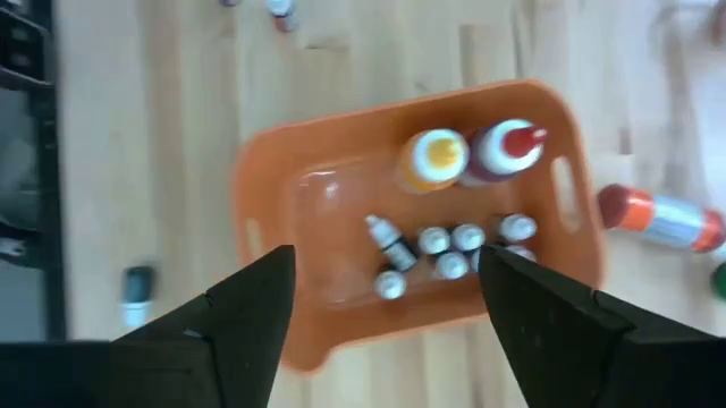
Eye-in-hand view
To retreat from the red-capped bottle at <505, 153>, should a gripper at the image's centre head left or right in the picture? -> left
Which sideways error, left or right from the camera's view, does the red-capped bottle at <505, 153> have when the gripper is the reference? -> right
